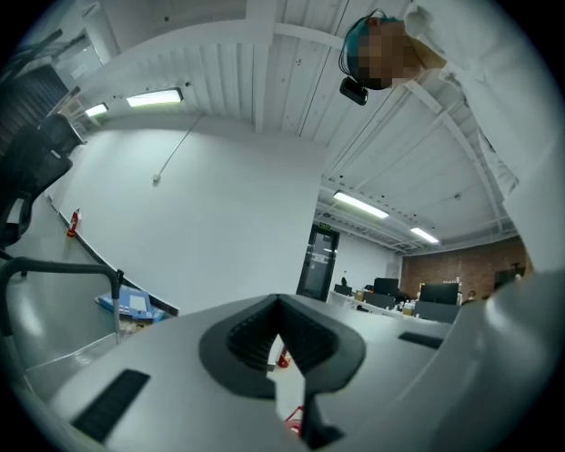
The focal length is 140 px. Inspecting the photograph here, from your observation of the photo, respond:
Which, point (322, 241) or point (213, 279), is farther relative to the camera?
point (322, 241)

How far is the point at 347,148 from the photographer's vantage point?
1.719 m

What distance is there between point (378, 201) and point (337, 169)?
4.098ft

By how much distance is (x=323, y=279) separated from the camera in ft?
12.573

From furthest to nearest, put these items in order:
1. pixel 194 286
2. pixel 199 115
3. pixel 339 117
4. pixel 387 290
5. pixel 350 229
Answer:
pixel 350 229
pixel 387 290
pixel 199 115
pixel 339 117
pixel 194 286

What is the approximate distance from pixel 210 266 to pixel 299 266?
2.775 ft

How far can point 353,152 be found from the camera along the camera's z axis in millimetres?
1740

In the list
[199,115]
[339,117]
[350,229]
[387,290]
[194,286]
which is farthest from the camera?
[350,229]

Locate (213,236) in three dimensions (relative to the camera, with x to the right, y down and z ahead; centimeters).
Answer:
(-65.6, 9.4, 121.8)

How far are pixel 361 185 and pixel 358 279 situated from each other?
295.5 cm

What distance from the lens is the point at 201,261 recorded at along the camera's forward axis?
45.10 inches

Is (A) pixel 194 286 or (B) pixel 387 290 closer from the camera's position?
(A) pixel 194 286

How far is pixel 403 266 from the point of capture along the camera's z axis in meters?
4.143

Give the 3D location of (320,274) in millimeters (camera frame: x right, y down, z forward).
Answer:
(1133, 1427, 3857)

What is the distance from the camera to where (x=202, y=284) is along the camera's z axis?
1.100 m

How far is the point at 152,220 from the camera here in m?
1.127

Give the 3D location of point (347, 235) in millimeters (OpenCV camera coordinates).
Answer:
(2019, 281, 4065)

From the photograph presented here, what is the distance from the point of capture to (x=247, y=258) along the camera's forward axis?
1230mm

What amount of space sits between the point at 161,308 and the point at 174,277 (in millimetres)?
369

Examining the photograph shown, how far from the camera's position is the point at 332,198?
2852mm

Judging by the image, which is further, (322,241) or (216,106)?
(322,241)

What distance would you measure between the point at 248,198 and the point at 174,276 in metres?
1.066

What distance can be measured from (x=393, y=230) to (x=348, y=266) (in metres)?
1.701
